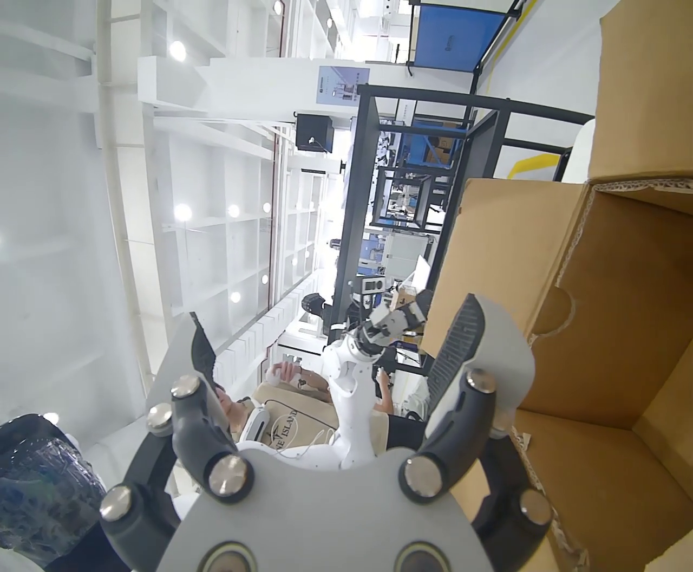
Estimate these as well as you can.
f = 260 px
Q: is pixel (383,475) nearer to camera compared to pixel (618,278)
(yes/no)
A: yes
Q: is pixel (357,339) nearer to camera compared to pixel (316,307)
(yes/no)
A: yes
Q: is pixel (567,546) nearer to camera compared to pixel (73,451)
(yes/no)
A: yes
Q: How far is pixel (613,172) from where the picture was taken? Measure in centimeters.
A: Estimated at 16.6 cm.
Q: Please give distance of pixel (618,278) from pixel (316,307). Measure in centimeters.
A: About 165.5 cm apart.
